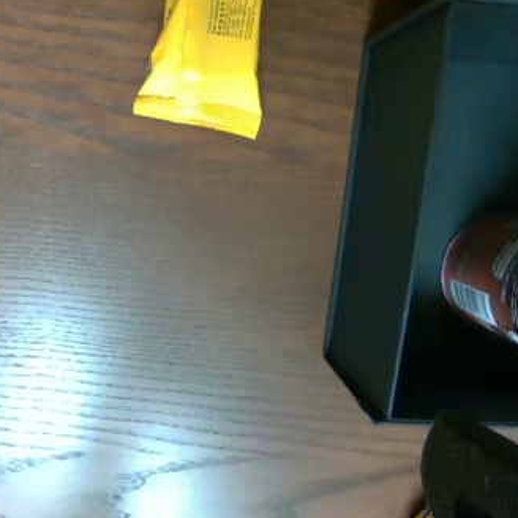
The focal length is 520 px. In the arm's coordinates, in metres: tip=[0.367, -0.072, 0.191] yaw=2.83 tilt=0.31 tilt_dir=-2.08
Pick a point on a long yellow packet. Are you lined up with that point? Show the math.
Long yellow packet: pixel (201, 87)
Going straight down, the gripper lands at: (162, 257)
Error right in the image: about 0.018 m
Error up in the image: about 0.090 m
Image right, in the arm's axes = (cos(yaw), sin(yaw)) = (cos(2.83), sin(2.83)) = (-0.952, 0.307)
Image up, in the arm's axes = (-sin(yaw), cos(yaw)) = (-0.307, -0.952)
Move = error right * image right + error up * image up = 0.018 * (-0.952, 0.307) + 0.090 * (-0.307, -0.952) = (-0.045, -0.080) m
Target = tip + move = (0.367, -0.072) + (-0.045, -0.080) = (0.322, -0.152) m
Distance to move = sqrt((-0.045)^2 + (-0.080)^2) = 0.092 m
Lined up (within 0.02 m)? 0.092 >= 0.02, so no
